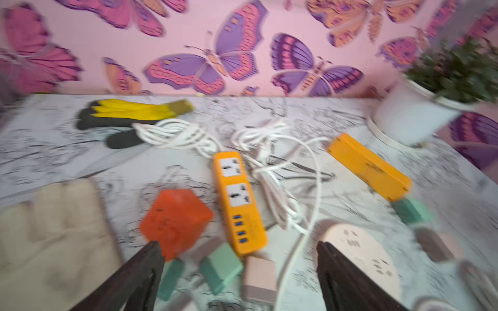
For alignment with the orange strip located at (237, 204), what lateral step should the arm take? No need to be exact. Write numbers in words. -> left by six millimetres
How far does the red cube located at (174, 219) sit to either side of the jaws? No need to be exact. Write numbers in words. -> left by eighty millimetres
